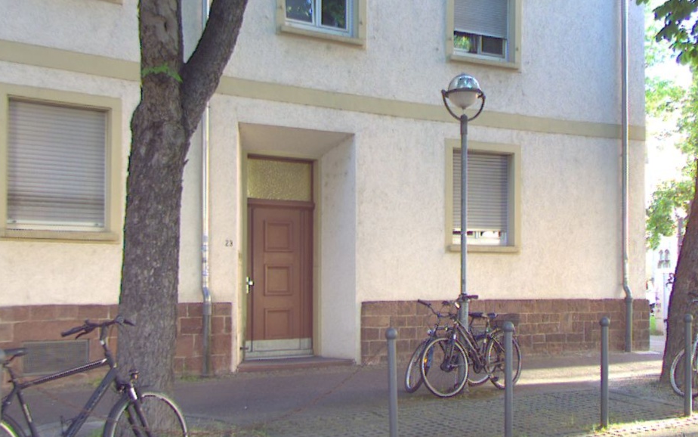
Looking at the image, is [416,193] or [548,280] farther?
[548,280]

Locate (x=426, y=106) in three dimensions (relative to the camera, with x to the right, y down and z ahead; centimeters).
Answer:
(124, -172, 1214)

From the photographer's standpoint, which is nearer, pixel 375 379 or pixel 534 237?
pixel 375 379

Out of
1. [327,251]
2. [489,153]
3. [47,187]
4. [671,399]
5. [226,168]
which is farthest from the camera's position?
[489,153]

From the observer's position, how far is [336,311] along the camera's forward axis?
1158 centimetres

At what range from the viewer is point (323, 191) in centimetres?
1183

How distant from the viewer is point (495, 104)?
12.8 m

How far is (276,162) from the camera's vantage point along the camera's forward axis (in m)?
13.6

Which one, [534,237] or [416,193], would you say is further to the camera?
[534,237]

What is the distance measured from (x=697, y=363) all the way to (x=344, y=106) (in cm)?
597

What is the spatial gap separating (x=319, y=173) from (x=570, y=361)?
15.9ft

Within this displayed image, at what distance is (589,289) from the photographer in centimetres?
1327

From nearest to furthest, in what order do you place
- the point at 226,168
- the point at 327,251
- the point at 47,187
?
the point at 47,187
the point at 226,168
the point at 327,251

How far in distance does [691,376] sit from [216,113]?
7071 mm

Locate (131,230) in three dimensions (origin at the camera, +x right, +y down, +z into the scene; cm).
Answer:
(-179, 10, 620)

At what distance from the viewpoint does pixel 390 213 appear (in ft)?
38.6

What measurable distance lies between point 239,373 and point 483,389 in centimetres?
328

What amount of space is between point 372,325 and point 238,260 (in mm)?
2342

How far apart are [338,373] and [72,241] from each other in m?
3.83

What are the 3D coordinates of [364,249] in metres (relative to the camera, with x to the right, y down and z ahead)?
(0.24, 0.46, 11.49)

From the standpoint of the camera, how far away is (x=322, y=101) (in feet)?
37.1

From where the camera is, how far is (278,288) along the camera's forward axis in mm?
11578

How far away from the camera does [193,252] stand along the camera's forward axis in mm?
10158
